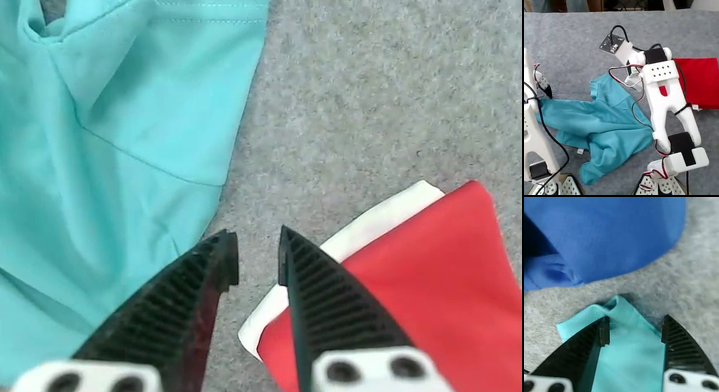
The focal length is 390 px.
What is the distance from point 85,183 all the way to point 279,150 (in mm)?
102

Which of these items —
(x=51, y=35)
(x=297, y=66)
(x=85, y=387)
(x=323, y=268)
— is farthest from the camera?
(x=297, y=66)

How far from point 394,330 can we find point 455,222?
0.450ft

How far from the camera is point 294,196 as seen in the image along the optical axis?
0.734 ft

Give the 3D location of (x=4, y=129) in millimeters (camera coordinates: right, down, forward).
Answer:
(-122, -32, 188)

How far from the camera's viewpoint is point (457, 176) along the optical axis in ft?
0.785

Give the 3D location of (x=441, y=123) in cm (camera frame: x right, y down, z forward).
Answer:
(10.4, -4.2, 22.7)

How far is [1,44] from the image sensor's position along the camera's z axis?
0.177 meters

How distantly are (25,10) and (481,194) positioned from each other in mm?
236

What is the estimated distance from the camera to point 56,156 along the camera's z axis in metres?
0.195

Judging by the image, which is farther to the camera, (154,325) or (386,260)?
(386,260)

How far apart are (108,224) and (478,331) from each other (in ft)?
0.707

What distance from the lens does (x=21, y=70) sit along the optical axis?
0.597 feet

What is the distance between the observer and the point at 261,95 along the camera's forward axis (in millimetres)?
205

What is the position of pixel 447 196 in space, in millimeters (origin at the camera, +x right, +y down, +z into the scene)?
(99, 0, 211)

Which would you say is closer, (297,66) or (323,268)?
(323,268)

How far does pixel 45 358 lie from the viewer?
226 mm

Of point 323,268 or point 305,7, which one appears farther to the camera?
point 305,7

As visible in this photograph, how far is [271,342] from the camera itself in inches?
8.08

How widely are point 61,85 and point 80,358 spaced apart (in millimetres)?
148

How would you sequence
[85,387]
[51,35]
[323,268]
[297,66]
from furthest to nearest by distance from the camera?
[297,66], [51,35], [323,268], [85,387]

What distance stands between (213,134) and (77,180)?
73 millimetres

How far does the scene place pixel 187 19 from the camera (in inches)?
7.39
